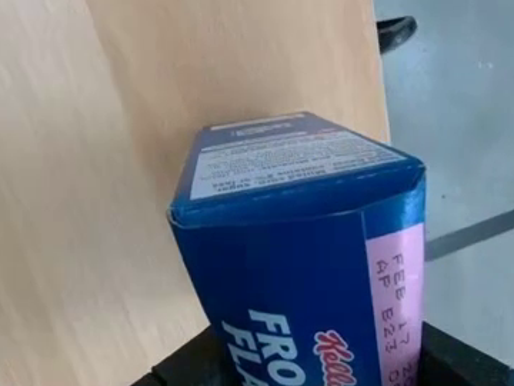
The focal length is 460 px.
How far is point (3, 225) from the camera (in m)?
0.17
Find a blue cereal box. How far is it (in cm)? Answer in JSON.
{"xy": [304, 279], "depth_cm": 7.0}
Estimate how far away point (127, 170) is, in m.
0.18
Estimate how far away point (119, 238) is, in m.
0.19
